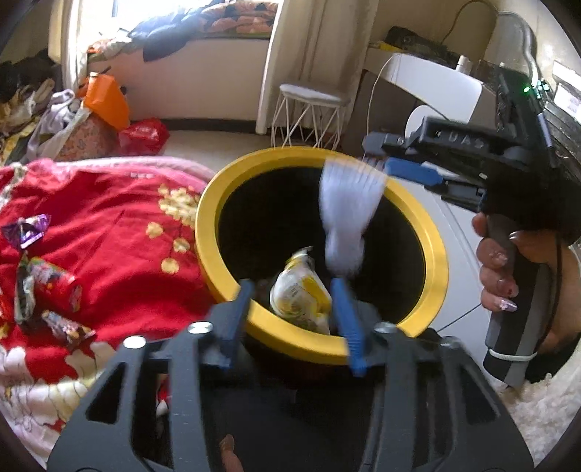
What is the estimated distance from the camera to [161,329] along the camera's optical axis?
0.143 meters

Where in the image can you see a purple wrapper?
(27,228)

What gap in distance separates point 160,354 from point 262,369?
0.438ft

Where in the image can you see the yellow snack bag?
(300, 295)

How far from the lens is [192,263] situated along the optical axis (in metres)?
0.196

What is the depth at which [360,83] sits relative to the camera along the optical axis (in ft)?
3.437

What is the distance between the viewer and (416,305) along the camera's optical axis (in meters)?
0.184

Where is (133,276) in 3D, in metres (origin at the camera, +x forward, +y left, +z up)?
(0.155, 0.132, -0.035)

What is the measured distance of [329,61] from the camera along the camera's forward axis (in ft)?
3.132

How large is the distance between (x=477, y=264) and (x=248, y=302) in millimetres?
483

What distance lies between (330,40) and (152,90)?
1.152m

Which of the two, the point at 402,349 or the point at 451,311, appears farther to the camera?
the point at 451,311

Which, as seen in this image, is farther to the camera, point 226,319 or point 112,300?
point 112,300

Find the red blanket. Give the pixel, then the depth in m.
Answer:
(106, 217), 0.190 m

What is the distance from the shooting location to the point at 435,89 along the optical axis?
45.6 cm

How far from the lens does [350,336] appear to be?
0.258 ft

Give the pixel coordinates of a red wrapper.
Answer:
[51, 287]

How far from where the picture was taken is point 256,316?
14.1 centimetres

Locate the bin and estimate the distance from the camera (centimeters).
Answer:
[435,254], 21.5 centimeters

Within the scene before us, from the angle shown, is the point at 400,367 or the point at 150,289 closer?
the point at 400,367

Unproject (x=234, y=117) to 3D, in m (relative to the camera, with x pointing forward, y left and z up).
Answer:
(1.312, 0.367, 0.774)

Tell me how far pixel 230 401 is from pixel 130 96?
69.46 inches
